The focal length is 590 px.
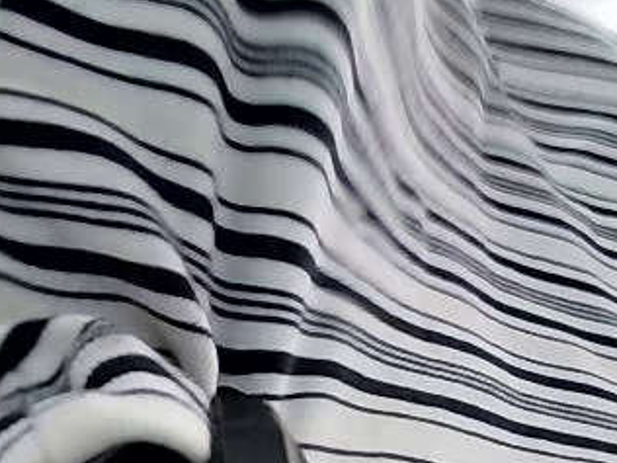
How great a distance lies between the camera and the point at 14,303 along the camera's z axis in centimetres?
8.0

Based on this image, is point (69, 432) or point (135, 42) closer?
point (69, 432)

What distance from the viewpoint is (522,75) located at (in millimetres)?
235

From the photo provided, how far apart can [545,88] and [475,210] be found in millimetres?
75

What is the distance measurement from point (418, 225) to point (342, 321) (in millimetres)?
47

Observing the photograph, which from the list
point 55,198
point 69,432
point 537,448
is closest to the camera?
point 69,432

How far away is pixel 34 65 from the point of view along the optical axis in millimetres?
97

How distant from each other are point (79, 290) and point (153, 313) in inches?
0.45

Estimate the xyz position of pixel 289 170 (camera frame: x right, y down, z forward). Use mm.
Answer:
(-4, -11, 114)

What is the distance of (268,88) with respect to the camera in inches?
4.55

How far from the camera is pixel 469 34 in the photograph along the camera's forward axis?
220 millimetres

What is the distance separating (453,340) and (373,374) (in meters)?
0.038

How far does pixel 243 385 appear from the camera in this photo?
0.326 feet

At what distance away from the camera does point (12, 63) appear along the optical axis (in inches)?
3.80

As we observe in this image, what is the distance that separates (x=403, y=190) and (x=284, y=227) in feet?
0.199

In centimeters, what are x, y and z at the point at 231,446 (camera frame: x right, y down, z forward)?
(-0.9, 2.5, 6.6)

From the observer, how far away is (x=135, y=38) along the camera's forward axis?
0.342 feet

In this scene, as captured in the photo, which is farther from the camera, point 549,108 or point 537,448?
point 549,108

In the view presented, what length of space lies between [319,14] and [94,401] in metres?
0.085

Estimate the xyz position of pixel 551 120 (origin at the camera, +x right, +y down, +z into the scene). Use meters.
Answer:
(0.085, -0.038, 0.237)

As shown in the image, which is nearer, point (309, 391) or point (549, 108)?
point (309, 391)

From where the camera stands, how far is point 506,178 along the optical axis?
0.675ft

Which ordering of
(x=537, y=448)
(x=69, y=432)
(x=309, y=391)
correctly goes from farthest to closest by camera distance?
(x=537, y=448)
(x=309, y=391)
(x=69, y=432)
